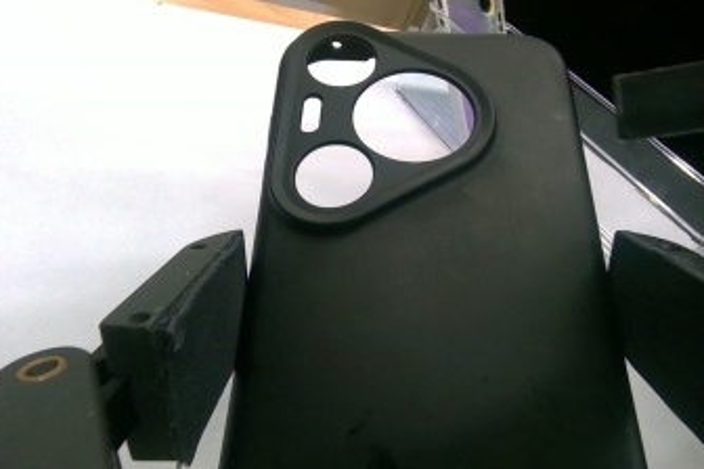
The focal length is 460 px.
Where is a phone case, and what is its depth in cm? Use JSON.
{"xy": [430, 388], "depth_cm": 7.6}
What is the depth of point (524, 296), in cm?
8.1
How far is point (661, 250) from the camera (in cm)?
7.8
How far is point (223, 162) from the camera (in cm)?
23.8
